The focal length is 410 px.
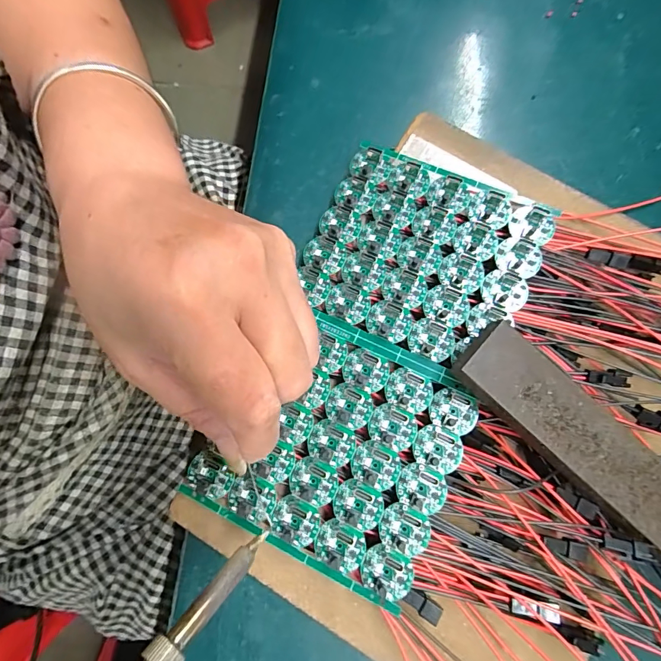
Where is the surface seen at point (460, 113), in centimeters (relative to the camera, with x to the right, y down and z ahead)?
(7.5, -12.6, 23.9)

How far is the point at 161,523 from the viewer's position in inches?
12.26

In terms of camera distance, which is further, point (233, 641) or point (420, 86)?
point (420, 86)

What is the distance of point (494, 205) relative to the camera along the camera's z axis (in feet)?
0.683

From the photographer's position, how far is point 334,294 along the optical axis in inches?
8.10

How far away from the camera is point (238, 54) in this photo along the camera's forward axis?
1.134m

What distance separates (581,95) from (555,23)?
5.4cm

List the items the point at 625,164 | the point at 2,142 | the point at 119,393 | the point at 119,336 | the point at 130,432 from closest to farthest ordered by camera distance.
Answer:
the point at 119,336 < the point at 2,142 < the point at 625,164 < the point at 119,393 < the point at 130,432

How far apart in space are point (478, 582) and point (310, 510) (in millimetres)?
79

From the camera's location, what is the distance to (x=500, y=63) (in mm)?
248

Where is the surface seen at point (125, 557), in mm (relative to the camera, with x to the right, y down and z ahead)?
(-149, 165, 300)

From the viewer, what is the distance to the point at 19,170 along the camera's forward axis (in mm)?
194

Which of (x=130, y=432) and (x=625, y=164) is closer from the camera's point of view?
(x=625, y=164)

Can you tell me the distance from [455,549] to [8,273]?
0.248m

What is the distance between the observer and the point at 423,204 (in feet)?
0.699

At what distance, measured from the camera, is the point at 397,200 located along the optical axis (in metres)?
0.213

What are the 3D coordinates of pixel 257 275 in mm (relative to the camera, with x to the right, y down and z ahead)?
(-23, -18, 132)

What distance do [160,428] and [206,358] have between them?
8.96 inches

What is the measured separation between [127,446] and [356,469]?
0.208 metres

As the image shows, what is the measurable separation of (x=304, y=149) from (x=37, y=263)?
0.156 metres

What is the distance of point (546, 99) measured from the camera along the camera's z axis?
0.244 metres

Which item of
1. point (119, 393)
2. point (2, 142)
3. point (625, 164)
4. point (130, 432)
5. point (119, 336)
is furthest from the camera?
point (130, 432)

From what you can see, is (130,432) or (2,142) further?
(130,432)
